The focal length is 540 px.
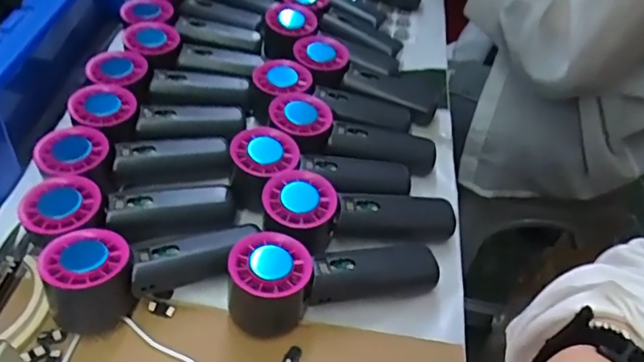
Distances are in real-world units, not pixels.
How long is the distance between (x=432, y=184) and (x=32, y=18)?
15.66 inches

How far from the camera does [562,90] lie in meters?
0.65

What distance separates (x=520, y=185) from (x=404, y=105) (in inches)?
14.36

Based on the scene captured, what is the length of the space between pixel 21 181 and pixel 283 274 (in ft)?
0.86

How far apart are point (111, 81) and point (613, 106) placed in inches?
23.26

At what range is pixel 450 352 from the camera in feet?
1.27

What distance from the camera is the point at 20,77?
54.0cm

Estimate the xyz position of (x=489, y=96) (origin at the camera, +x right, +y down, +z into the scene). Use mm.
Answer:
(237, -119, 764)

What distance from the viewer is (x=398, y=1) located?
2.245 ft

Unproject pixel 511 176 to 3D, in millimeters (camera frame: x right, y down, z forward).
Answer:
(278, -6, 794)

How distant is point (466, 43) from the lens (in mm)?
861

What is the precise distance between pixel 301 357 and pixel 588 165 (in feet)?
1.79

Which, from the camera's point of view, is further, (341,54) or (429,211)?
(341,54)

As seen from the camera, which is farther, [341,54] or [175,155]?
[341,54]

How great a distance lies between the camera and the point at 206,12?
59.9 centimetres

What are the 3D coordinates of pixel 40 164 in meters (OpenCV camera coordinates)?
(-0.226, -0.013, 0.426)

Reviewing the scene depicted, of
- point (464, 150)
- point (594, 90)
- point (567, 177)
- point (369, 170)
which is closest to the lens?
point (369, 170)

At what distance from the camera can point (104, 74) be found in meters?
0.51

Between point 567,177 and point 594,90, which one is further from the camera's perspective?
point 567,177

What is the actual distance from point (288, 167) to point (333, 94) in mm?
123

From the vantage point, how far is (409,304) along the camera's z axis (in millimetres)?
412

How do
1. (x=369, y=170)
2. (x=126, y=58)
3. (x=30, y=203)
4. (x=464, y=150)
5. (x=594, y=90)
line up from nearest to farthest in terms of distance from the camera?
1. (x=30, y=203)
2. (x=369, y=170)
3. (x=126, y=58)
4. (x=594, y=90)
5. (x=464, y=150)

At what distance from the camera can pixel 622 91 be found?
0.67 metres
